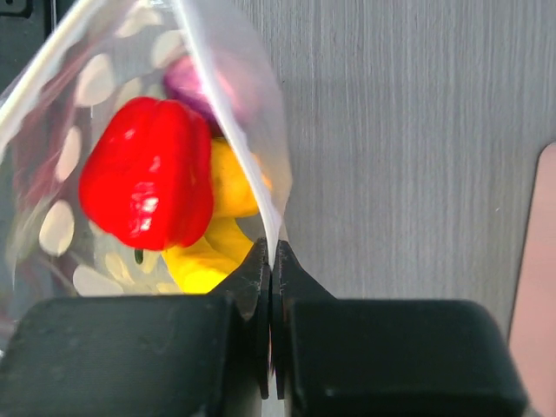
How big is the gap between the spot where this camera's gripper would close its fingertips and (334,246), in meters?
0.23

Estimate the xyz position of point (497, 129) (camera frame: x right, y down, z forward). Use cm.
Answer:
(24.2, -8.7, 37.3)

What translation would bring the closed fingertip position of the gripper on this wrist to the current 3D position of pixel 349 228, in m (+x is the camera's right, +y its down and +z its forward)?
(0.078, 0.004, 0.216)

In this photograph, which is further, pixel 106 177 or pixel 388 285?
pixel 388 285

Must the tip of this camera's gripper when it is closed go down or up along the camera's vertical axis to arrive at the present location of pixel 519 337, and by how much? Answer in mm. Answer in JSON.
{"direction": "down", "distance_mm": 124}

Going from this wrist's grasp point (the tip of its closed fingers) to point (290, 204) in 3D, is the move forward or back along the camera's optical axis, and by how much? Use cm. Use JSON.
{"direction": "forward", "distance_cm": 20.9}

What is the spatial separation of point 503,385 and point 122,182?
18.2 cm

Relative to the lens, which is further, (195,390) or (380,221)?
(380,221)

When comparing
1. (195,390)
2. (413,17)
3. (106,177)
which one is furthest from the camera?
(413,17)

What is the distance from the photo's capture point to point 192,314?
0.111 ft

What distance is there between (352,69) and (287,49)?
71 mm

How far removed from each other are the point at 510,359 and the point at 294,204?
32.7cm

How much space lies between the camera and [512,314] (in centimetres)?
38.7

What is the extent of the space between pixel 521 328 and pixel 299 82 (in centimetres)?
35.9

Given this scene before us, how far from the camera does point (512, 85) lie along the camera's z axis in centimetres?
37.2

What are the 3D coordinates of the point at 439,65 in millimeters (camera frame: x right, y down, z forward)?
(172, -154, 364)

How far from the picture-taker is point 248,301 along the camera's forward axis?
0.263 feet

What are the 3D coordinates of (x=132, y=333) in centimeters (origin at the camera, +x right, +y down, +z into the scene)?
(-1.4, 1.2, 3.2)

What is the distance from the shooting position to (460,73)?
36.6cm

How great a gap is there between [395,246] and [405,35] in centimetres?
22.6

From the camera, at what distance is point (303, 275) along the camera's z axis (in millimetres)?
101

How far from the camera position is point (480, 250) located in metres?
0.38

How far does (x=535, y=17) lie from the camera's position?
0.37 metres

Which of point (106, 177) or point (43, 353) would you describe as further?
point (106, 177)

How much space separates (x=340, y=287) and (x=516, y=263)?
0.21m

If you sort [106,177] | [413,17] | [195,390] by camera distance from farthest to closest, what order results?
[413,17] > [106,177] > [195,390]

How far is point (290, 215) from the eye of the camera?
14.13 inches
